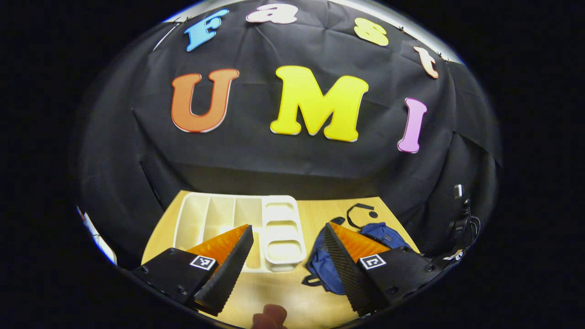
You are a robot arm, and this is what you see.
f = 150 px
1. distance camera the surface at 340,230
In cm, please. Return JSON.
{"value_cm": 11.7}
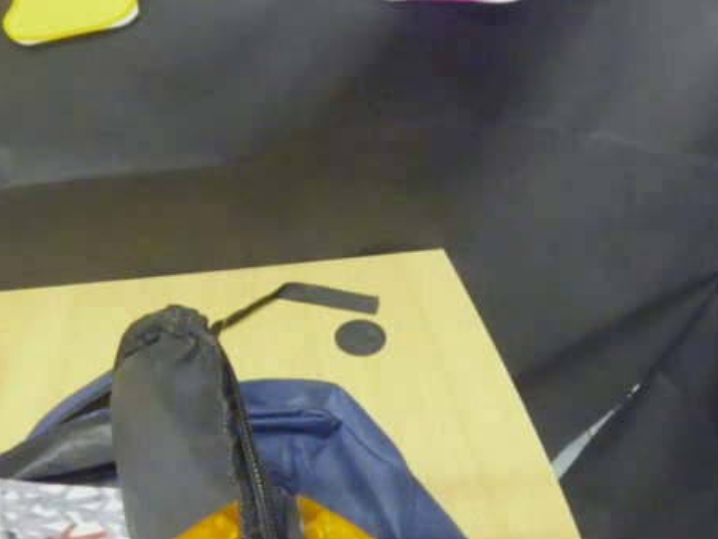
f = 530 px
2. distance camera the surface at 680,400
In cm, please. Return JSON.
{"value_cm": 66.3}
